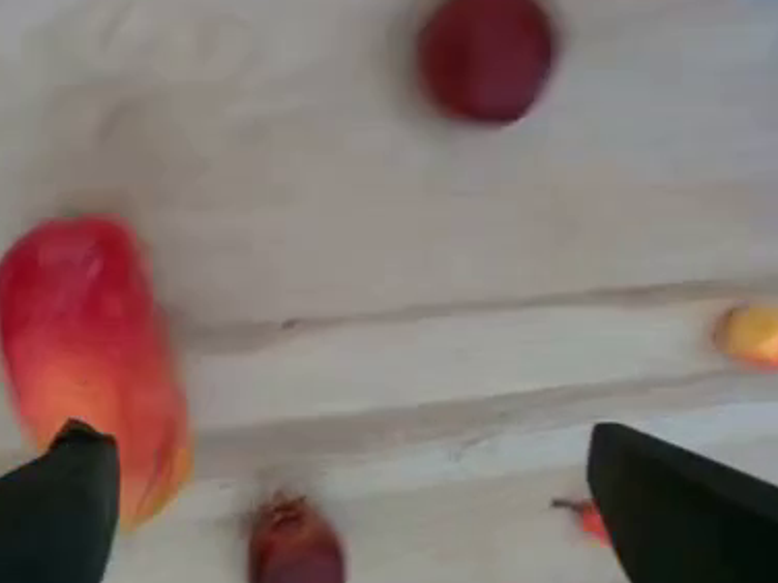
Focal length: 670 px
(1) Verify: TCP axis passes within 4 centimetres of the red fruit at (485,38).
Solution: no
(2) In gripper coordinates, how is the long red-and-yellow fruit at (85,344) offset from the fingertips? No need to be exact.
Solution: left: 8 centimetres, down: 2 centimetres, forward: 11 centimetres
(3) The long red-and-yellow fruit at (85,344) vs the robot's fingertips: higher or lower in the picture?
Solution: higher
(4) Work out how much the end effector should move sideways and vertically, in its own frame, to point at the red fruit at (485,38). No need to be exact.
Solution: right: 5 centimetres, up: 7 centimetres
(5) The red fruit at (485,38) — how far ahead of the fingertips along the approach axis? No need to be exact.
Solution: about 13 centimetres
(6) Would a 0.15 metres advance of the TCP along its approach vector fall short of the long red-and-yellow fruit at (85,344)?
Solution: no
